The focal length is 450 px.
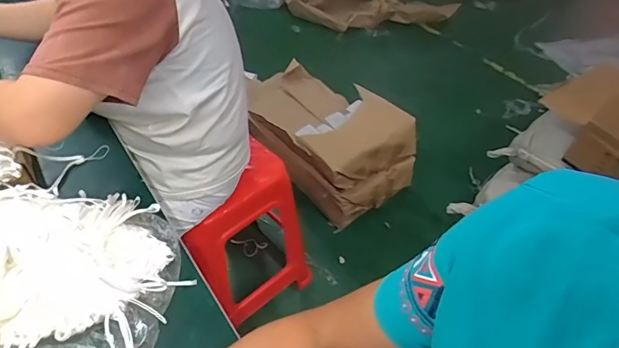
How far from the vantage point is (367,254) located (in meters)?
1.43

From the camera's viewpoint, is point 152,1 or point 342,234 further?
point 342,234

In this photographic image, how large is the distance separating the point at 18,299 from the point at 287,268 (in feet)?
2.62

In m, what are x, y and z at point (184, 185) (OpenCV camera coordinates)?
(-0.237, 0.021, 0.839)

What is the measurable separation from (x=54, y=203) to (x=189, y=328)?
0.775 ft

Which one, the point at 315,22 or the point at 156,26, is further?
the point at 315,22

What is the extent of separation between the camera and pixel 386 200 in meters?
1.53

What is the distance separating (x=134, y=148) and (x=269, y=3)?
1.73 m

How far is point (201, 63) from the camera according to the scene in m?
0.72

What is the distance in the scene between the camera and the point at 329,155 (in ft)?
4.17

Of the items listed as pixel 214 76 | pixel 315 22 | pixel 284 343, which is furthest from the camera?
pixel 315 22

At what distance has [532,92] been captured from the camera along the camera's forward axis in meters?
1.96

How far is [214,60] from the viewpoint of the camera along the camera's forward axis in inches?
28.88

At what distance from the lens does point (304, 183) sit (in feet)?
4.88

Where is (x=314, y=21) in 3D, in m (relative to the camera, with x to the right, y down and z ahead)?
(0.021, -0.752, 2.227)

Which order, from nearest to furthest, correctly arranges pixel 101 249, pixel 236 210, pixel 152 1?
pixel 101 249
pixel 152 1
pixel 236 210

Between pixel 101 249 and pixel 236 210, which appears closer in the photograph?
pixel 101 249

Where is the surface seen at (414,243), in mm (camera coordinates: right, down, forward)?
(333, 221, 1473)

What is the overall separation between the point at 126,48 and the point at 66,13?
82 mm

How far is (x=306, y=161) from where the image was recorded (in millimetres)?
1424

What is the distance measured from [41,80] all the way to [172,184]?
0.34 m

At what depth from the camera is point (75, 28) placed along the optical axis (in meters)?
0.55

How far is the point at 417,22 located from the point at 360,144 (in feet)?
4.34
